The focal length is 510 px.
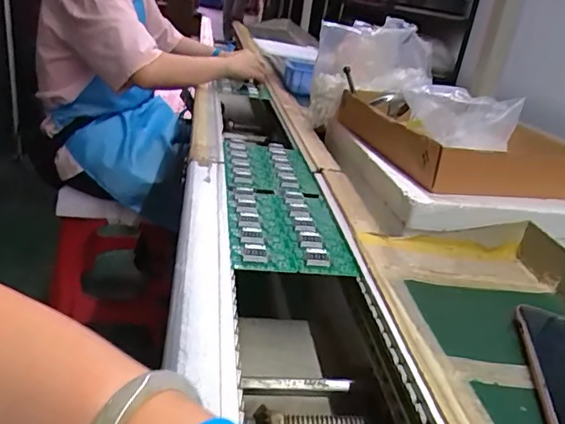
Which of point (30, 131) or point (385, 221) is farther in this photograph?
point (30, 131)

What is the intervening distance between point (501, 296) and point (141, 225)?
3.395 ft

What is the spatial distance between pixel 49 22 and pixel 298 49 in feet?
2.17

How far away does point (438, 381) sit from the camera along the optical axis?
14.03 inches

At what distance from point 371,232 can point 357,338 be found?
11.8 cm

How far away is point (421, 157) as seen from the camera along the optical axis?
0.63 m

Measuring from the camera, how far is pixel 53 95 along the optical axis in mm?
1244

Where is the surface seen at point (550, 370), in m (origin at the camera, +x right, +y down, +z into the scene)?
(0.249, 0.148, 0.474)

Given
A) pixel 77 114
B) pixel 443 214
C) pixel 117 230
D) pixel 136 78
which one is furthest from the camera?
pixel 117 230

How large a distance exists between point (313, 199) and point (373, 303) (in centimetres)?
22.9

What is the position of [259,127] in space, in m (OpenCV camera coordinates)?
(-0.054, -0.204, 1.223)

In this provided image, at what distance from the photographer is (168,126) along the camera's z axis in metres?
1.32

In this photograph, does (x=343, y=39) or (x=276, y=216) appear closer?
(x=276, y=216)

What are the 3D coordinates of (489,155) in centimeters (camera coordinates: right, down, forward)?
(24.7, -6.8, 60.6)

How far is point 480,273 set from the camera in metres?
0.52

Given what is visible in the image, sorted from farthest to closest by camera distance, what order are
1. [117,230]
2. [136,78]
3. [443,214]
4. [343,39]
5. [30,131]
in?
1. [30,131]
2. [117,230]
3. [136,78]
4. [343,39]
5. [443,214]

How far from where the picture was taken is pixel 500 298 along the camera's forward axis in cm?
49.2

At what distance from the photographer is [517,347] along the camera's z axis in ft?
1.40

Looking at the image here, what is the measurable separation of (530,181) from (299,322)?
0.34 m

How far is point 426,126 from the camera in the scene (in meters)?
0.75

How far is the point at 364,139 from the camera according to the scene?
2.719ft

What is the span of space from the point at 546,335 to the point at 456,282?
0.09 metres

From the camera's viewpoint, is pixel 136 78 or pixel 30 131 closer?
pixel 136 78
